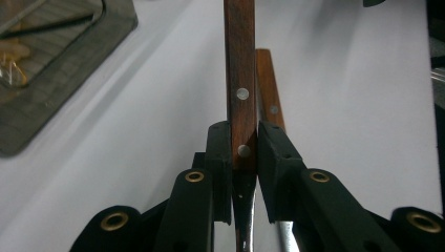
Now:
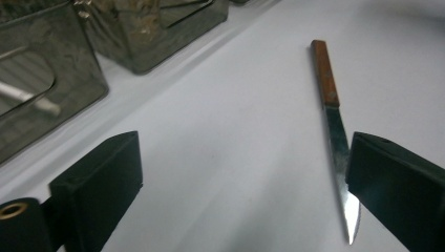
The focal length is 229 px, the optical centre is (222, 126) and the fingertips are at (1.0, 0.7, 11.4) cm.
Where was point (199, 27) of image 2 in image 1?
[94, 53]
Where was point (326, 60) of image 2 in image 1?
[272, 84]
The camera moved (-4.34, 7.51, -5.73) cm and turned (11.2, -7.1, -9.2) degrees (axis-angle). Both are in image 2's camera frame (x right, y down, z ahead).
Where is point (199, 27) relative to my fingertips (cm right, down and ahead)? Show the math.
Same point in image 1: (94, 53)
Lens distortion: small
Corrected for the turn = (94, 53) rotated by (-11.2, 7.1, 9.2) degrees = (142, 87)
Parallax in y = 87 - 27 = 60 px
Pixels from centre = 87 - 126 = -39 px
Depth = (focal length * move down - pixels from centre * move ahead) / parallax = (229 * 7.51 - (-39) * (-5.73)) / 60 = (1719.79 - 223.47) / 60 = 1496.32 / 60 = 24.9 cm
Right of the camera = (x - centre x) * depth / focal length = (199 - 222) * 24.9 / 229 = -2.5 cm
Down from the camera = (y - centre y) * depth / focal length = (27 - 126) * 24.9 / 229 = -10.8 cm
Offset = (right, down, depth) - fingertips = (-2.5, -10.8, 24.9) - (1.0, 0.7, 11.4) = (-3.5, -11.5, 13.5) cm
Would closing now pinch that exact spot? no
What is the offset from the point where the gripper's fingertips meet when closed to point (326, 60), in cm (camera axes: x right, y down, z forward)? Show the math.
Same point in image 1: (272, 84)
Lens distortion: small
Corrected for the turn = (272, 84) rotated by (-11.2, 7.1, 9.2) degrees = (304, 139)
Parallax in y = 139 - 60 = 79 px
Pixels from centre = 139 - 126 = 13 px
Depth = (focal length * move down - pixels from centre * move ahead) / parallax = (229 * 7.51 - 13 * (-5.73)) / 79 = (1719.79 - (-74.49)) / 79 = 1794.28 / 79 = 22.7 cm
Right of the camera = (x - centre x) * depth / focal length = (326 - 222) * 22.7 / 229 = 10.3 cm
Down from the camera = (y - centre y) * depth / focal length = (60 - 126) * 22.7 / 229 = -6.5 cm
Offset = (right, down, depth) - fingertips = (10.3, -6.5, 22.7) - (1.0, 0.7, 11.4) = (9.3, -7.2, 11.3) cm
Would closing now pinch that exact spot? no
